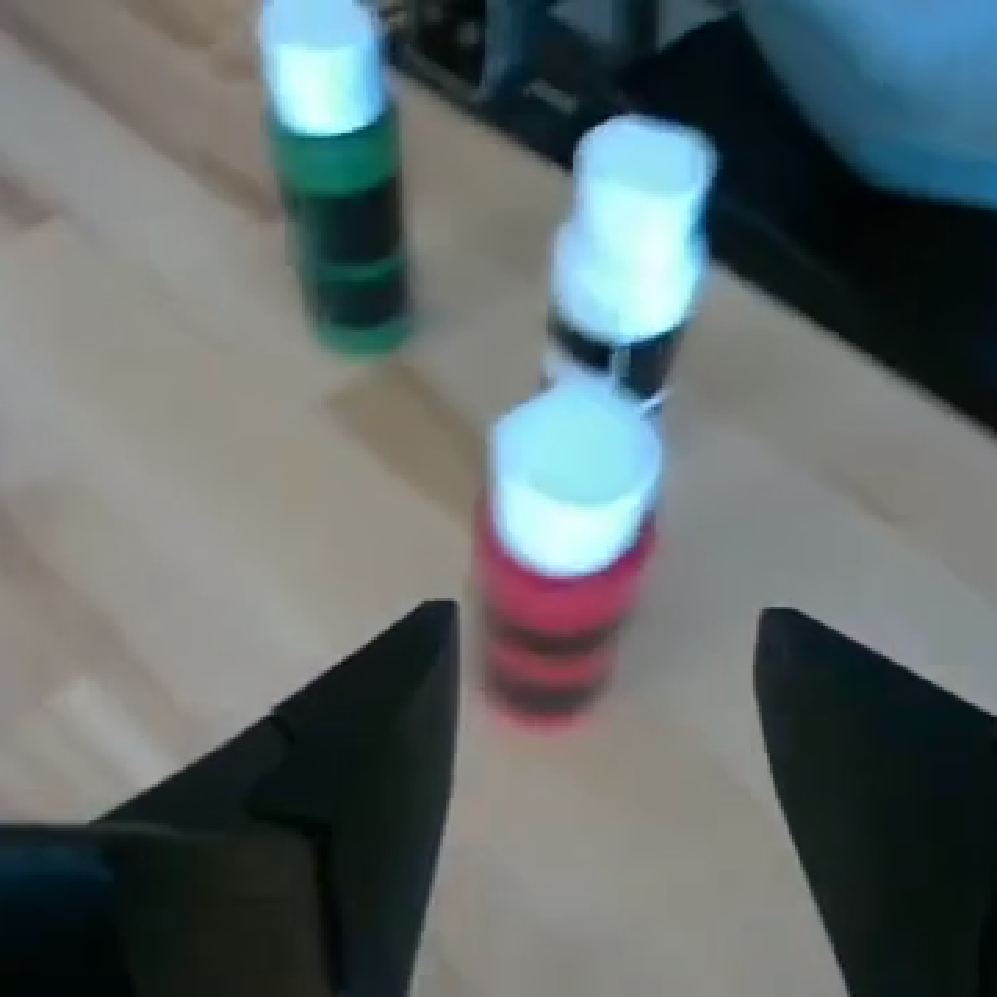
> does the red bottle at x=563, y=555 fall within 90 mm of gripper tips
yep
